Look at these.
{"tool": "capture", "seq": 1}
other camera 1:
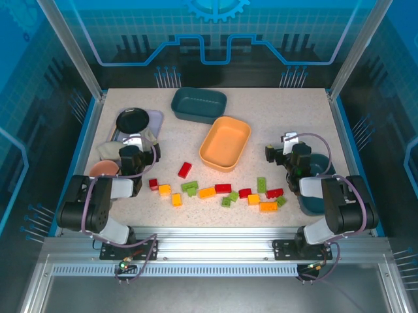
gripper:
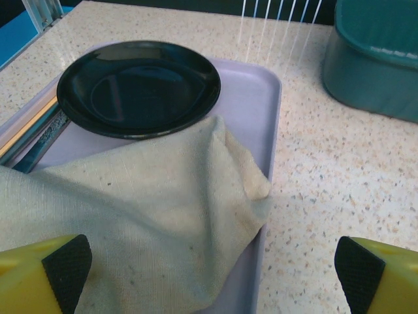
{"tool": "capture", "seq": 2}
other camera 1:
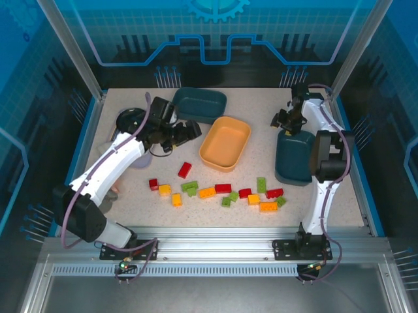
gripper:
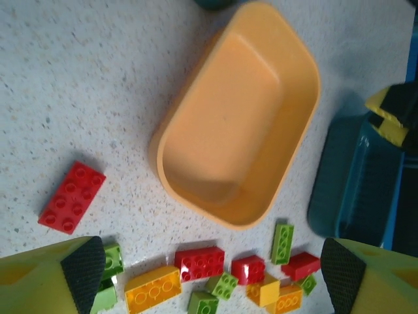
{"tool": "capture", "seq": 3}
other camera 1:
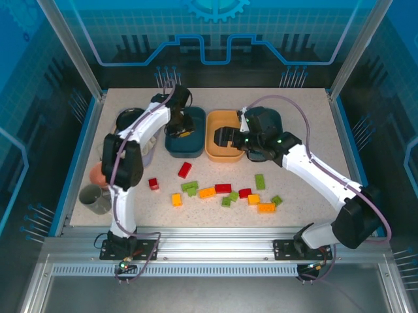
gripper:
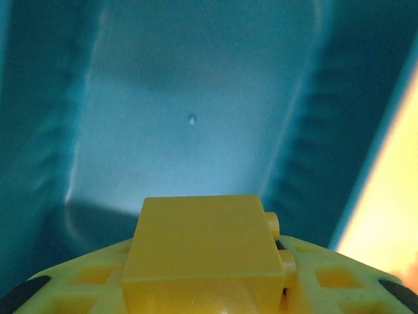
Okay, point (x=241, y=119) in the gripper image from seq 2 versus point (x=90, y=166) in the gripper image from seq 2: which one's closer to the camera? Point (x=90, y=166) in the gripper image from seq 2 is in front.
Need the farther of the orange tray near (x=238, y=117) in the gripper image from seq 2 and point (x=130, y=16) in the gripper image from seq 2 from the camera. My answer is the orange tray near (x=238, y=117) in the gripper image from seq 2.
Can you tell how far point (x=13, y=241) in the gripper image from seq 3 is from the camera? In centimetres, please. The depth is 11.8 cm.
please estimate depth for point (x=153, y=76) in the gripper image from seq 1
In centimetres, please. Depth: 26.5 cm.
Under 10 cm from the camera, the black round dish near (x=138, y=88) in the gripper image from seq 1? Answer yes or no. no
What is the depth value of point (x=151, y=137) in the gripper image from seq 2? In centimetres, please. Point (x=151, y=137) in the gripper image from seq 2 sits about 29.2 cm away.
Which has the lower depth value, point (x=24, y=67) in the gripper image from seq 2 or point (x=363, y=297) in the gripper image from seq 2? The nearer one is point (x=363, y=297) in the gripper image from seq 2.
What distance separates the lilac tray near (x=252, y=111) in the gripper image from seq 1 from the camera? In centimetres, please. Around 24.7 cm.
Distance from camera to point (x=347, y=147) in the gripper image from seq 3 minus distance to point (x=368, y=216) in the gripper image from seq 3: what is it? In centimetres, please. My estimate is -8.0 cm.
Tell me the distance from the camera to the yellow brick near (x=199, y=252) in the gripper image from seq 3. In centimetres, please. 6.0 cm from the camera.
